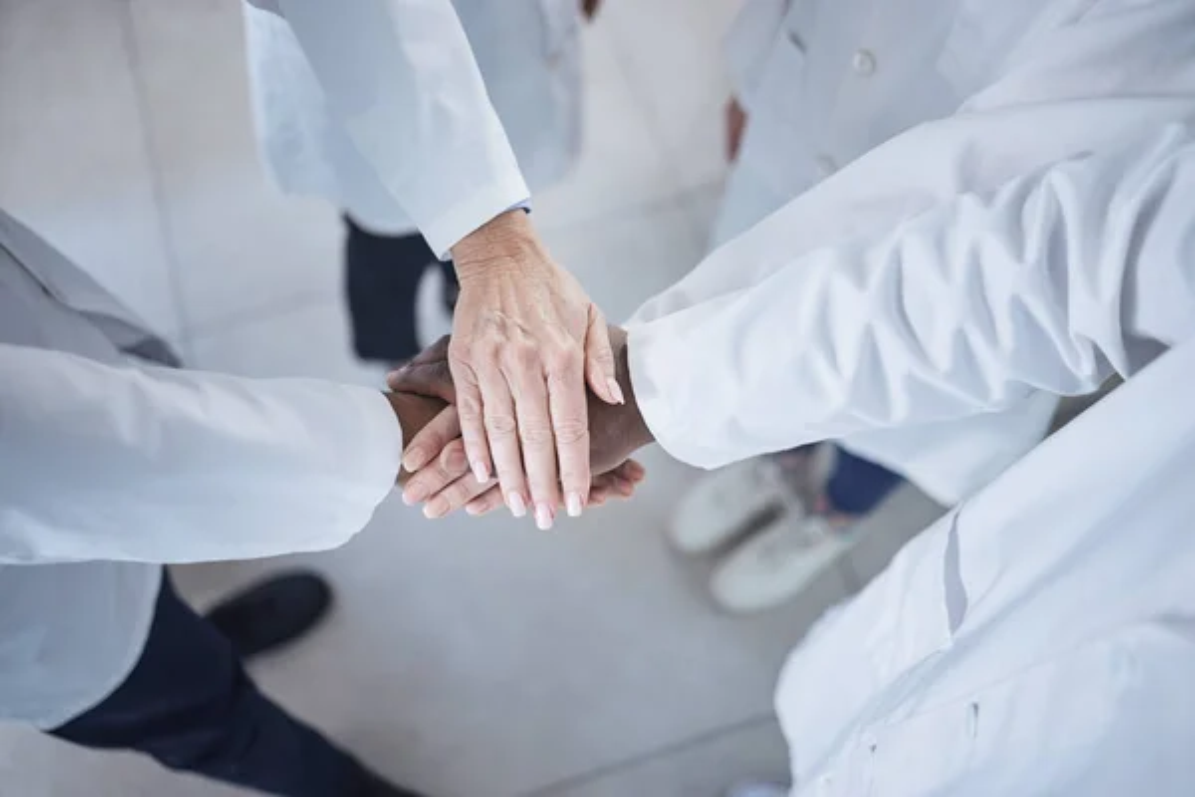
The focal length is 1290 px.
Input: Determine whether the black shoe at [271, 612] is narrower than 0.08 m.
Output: no
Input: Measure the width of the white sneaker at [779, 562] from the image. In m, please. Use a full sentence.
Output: The white sneaker at [779, 562] is roughly 0.1 m across.
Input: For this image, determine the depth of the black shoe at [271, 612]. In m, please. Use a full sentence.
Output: The distance from the camera to the black shoe at [271, 612] is 1.9 m.
